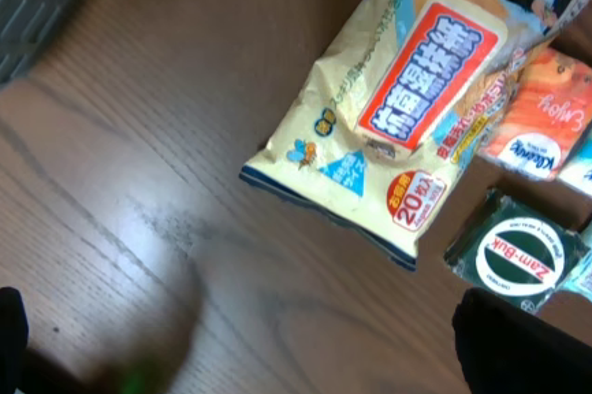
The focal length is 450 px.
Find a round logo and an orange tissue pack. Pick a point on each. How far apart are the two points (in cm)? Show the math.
Round logo: pixel (518, 255), depth ≈ 28.9 cm
Orange tissue pack: pixel (540, 116), depth ≈ 26.8 cm
Gap in the image plane ≈ 8.9 cm
Depth gap = 28.9 - 26.8 = 2.1 cm
Total distance = √(gap in the image plane² + depth gap²) = √(8.9² + 2.1²) = 9.1 cm
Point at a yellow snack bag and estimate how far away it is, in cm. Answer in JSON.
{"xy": [417, 90], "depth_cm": 26.6}
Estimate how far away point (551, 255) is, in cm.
28.6
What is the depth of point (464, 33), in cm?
24.7
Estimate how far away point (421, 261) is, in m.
0.32
